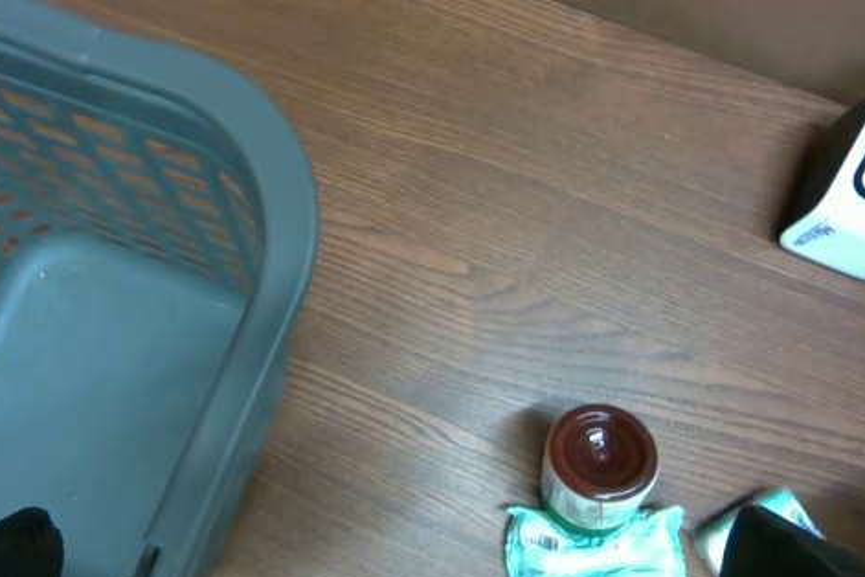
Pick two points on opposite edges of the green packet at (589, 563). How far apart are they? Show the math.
True size ≈ 11.9 cm
Opposite edges: (507, 563), (683, 565)
Size in the image = √((683 - 507)² + (565 - 563)²) = 176 px
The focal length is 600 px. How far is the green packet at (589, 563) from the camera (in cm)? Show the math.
Depth = focal length · true size / size in the image = 600 · 11.9 / 176 = 40.6 cm
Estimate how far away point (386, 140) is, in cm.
50.0
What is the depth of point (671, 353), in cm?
46.4
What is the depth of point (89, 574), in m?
0.420
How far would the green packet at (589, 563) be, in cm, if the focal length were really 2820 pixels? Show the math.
Depth = focal length · true size / size in the image = 2820 · 11.9 / 176 = 190.7 cm
